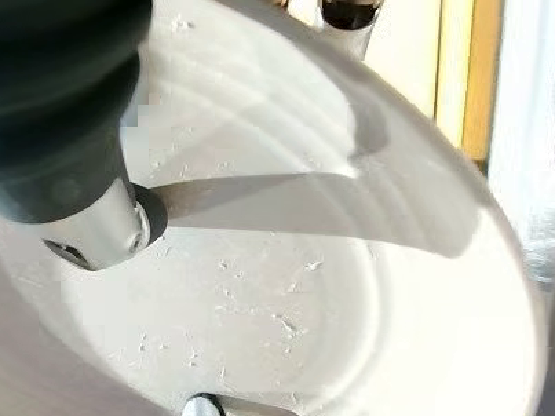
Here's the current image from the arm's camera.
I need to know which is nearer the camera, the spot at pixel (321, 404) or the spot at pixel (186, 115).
the spot at pixel (186, 115)

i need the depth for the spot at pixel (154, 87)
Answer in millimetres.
112 mm

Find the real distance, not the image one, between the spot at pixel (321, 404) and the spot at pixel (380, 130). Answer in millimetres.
123 mm

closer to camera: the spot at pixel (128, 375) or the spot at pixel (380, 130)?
the spot at pixel (380, 130)

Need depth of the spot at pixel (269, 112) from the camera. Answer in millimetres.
104 mm

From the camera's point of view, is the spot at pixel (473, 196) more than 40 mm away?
yes

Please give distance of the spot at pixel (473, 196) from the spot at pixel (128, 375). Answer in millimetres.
155 mm

